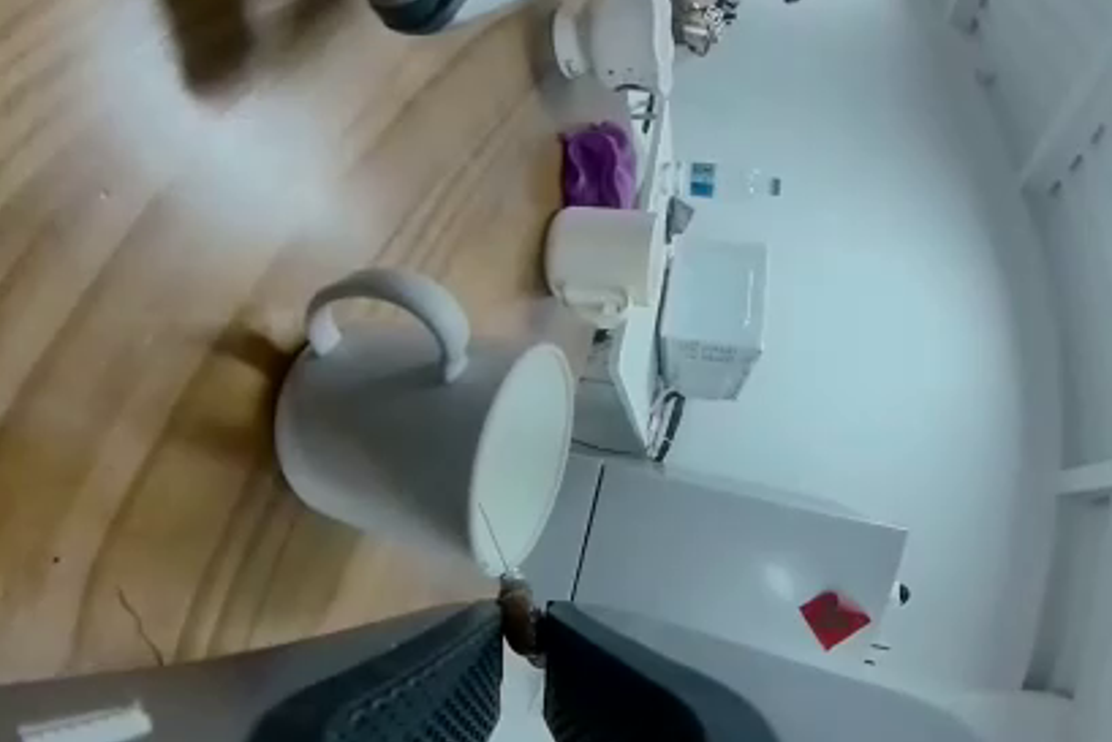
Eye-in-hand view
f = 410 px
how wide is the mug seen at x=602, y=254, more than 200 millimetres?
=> No.
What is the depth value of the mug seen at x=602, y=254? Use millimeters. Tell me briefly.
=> 315 millimetres, roughly.
